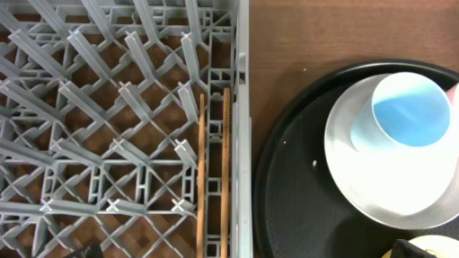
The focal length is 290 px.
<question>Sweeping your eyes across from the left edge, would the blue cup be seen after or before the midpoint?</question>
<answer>after</answer>
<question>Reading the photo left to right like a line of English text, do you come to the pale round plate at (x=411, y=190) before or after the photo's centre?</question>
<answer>after</answer>
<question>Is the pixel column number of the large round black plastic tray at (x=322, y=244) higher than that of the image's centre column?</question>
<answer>yes</answer>
